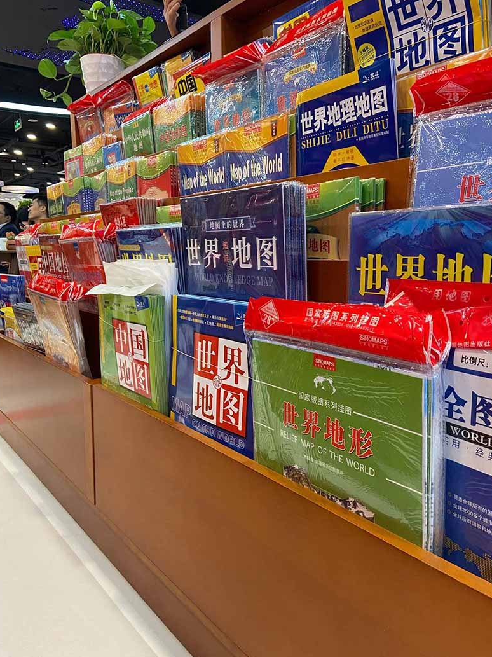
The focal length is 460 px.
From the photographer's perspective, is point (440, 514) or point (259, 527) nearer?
point (440, 514)

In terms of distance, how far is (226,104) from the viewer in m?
1.23

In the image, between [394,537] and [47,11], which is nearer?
[394,537]

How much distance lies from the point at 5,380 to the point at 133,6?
4468 mm

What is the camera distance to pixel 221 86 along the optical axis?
1.24 meters

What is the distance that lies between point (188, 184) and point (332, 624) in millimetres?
1011

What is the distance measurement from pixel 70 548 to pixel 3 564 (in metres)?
0.18

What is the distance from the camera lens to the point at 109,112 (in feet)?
6.42

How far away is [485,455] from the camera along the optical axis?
0.53m

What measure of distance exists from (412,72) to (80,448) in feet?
4.06

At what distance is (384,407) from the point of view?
595 millimetres

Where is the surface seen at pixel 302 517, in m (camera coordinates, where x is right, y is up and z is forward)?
(0.09, -0.28, 0.69)

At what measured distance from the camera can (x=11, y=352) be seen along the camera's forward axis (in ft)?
5.80

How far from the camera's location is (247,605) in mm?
822

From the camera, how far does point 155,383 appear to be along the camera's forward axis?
1045mm

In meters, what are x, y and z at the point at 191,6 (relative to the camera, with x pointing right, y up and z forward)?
(-0.51, 2.99, 4.32)

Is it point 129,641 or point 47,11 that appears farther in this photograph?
point 47,11

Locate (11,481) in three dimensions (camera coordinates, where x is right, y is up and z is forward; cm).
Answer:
(-88, -58, 174)

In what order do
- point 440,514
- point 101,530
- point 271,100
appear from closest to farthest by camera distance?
point 440,514, point 271,100, point 101,530

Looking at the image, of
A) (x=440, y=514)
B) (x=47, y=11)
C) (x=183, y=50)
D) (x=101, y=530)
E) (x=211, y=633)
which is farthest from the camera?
(x=47, y=11)

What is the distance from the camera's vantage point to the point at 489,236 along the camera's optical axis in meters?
0.60

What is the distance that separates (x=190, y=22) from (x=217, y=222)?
4789mm

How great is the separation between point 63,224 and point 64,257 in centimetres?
32
